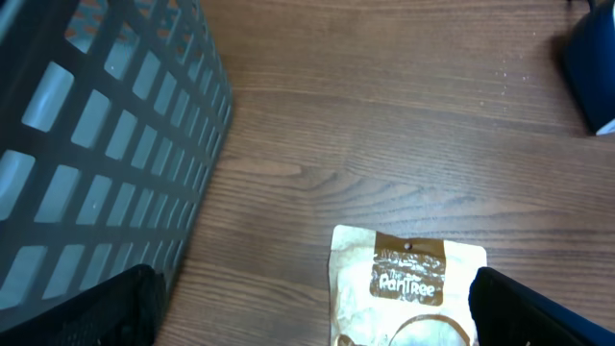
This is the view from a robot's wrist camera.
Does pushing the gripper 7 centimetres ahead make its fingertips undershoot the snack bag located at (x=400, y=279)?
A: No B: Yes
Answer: B
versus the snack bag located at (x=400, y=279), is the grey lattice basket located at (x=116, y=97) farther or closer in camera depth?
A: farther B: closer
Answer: B
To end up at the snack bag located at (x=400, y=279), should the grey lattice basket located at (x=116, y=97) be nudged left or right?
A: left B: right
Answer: B
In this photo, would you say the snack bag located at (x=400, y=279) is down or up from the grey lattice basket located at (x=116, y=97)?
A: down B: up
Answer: A
